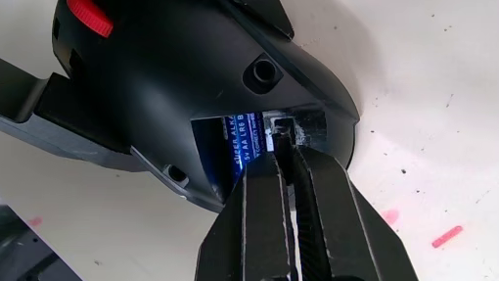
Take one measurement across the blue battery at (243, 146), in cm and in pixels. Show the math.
True size ≈ 1.1 cm
Endpoints: (230, 149), (265, 143)
Apparent size = √((265 − 230)² + (149 − 143)²) = 36 px
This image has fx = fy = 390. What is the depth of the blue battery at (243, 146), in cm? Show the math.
Distance from the camera = focal length × true size ÷ apparent size = 390 × 1.1 ÷ 36 = 11.9 cm
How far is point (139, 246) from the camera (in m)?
0.167
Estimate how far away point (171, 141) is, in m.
0.113
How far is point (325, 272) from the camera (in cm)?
6.1
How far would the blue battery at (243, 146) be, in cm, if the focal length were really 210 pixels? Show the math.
Distance from the camera = focal length × true size ÷ apparent size = 210 × 1.1 ÷ 36 = 6.4 cm
